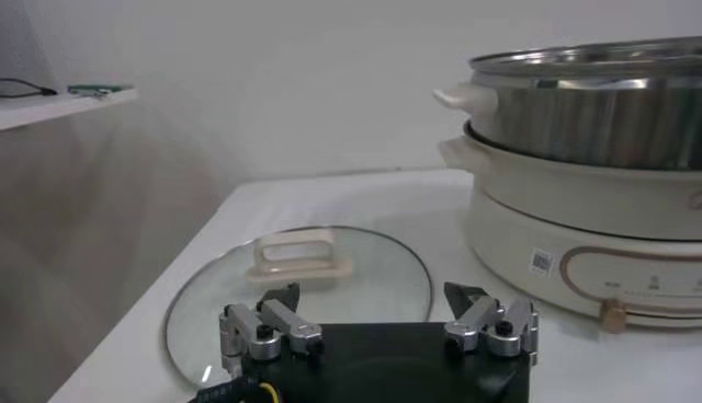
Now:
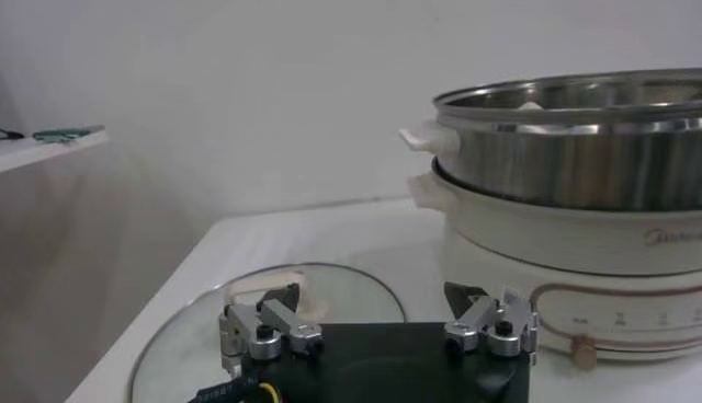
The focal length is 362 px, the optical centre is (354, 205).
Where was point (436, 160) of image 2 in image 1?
[468, 124]
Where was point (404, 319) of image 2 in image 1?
[429, 284]
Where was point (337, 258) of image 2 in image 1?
[360, 223]
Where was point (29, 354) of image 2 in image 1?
[62, 305]
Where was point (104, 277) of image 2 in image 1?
[131, 236]
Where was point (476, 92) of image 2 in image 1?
[513, 57]
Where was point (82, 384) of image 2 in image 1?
[120, 325]
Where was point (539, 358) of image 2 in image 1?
[563, 321]
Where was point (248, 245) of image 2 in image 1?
[272, 208]
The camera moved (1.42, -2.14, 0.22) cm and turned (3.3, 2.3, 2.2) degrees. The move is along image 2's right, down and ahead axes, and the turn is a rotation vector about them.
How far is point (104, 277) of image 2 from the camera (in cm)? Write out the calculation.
Same point in image 1: (131, 236)
Lens distortion: small
Without the rotation = (131, 236) rotated by (-3.3, -2.3, -2.2) degrees = (110, 267)
Disparity in y = 267 - 277 = -10 px
Pixels from centre = 267 - 205 = 62 px
Depth = (focal length * move down - pixels from centre * move ahead) / disparity = (362 * (-2.14) - 62 * 0.22) / (-10) = (-774.68 - 13.64) / (-10) = -788.32 / (-10) = 78.8 cm
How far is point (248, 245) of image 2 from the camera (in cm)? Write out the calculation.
Same point in image 1: (272, 208)
Lens distortion: small
Without the rotation = (272, 208) rotated by (-3.3, -2.3, -2.2) degrees = (257, 232)
Disparity in y = 232 - 245 = -13 px
Pixels from centre = 232 - 205 = 27 px
Depth = (focal length * move down - pixels from centre * move ahead) / disparity = (362 * (-2.14) - 27 * 0.22) / (-13) = (-774.68 - 5.94) / (-13) = -780.62 / (-13) = 60.0 cm
